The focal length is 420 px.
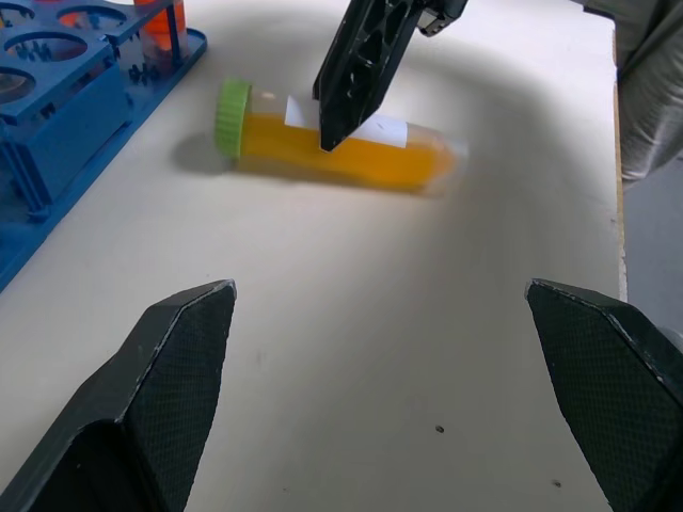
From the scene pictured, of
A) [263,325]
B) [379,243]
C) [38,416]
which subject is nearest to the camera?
[38,416]

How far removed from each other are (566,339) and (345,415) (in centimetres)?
6.8

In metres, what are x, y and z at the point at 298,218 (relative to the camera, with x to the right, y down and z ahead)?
(-0.018, -0.017, 0.181)

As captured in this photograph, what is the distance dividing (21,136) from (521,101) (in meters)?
0.285

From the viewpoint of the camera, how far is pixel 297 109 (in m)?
0.192

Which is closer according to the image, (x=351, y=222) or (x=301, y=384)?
(x=301, y=384)

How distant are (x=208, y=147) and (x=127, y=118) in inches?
1.51

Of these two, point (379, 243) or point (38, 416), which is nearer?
point (38, 416)

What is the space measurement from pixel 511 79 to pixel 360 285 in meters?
0.243

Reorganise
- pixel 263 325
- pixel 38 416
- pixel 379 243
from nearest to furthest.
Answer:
pixel 38 416
pixel 263 325
pixel 379 243

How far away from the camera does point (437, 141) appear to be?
200mm

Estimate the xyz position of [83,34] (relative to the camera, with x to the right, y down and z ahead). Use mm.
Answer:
(-108, -93, 175)

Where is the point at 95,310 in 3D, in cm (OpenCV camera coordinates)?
(-8.0, 1.8, 13.7)

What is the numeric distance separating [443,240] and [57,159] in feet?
0.507

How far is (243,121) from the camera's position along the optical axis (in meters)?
0.192

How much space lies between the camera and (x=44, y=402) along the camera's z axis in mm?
115

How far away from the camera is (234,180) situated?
7.52 inches

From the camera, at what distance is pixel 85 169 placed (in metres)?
0.172

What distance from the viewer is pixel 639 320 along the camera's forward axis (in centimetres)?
7.1

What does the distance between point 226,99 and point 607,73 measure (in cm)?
33.4

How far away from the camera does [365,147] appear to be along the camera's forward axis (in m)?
0.194

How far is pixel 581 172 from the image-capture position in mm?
241
